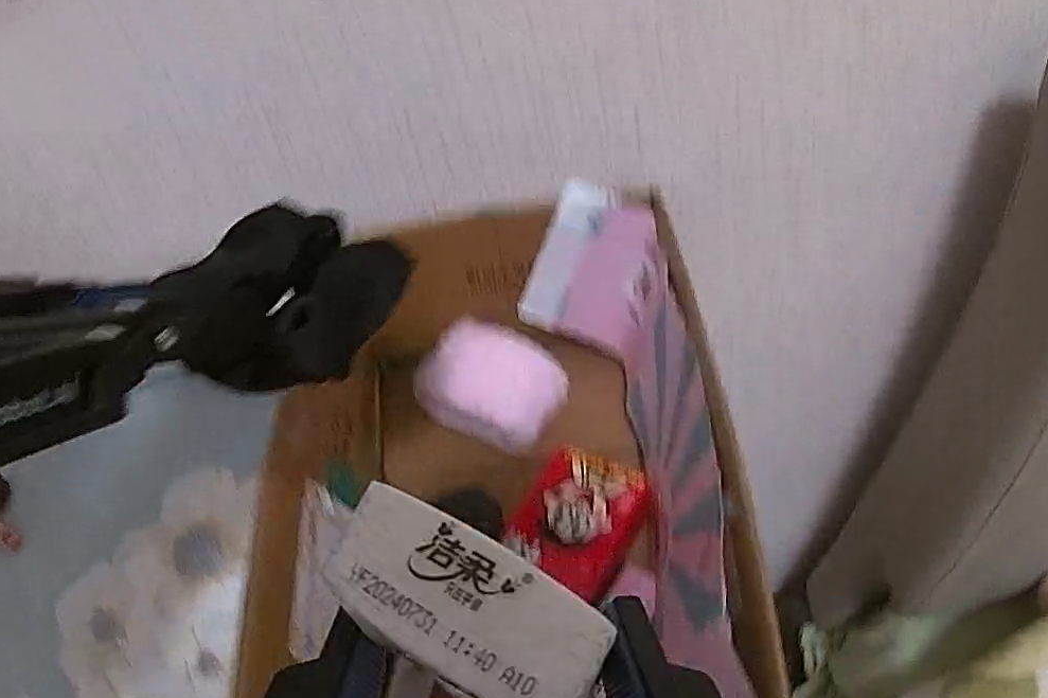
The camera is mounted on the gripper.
Q: To bring the white tissue pack at <468, 606> to the open box at <733, 468>, should the robot move it toward the left or the right side of the image?
A: right
Q: Is the open box at <733, 468> farther from or closer to the camera than the white tissue pack at <468, 606>? State which.
A: farther
Q: Is the white tissue pack at <468, 606> broader than 6 cm?
A: Nope.
Q: Going from the open box at <733, 468> to the red packet at <585, 521>, what are the camera-frame left/right, up/down and forward/back distances? In centimeters, please. Count right and up and forward as positive.
A: [-3.8, -2.6, +7.9]
Q: On the screen, to get to the white tissue pack at <468, 606>, which vertical direction does the open box at <733, 468> need to take?
A: down
